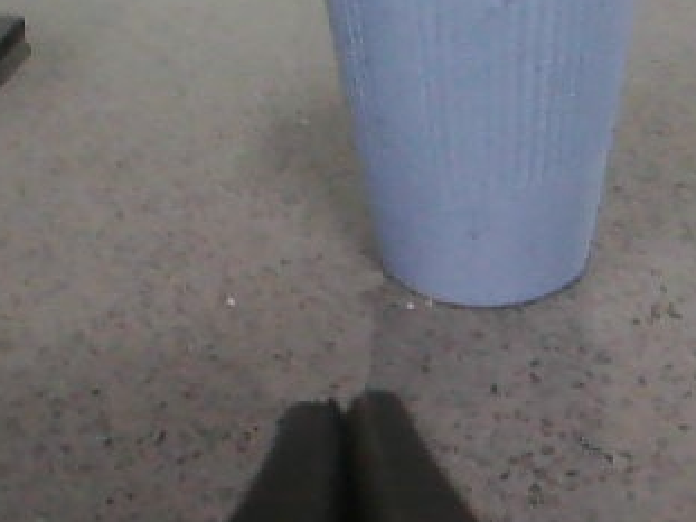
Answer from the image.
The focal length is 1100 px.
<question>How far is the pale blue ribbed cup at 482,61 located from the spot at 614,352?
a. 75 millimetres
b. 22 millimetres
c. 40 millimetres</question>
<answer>a</answer>
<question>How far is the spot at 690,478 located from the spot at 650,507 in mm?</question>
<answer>12 millimetres</answer>
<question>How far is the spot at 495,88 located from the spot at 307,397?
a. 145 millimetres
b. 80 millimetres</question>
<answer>b</answer>
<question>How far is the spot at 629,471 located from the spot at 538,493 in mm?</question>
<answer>20 millimetres</answer>
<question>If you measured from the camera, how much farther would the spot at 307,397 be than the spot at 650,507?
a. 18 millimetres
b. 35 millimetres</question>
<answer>b</answer>
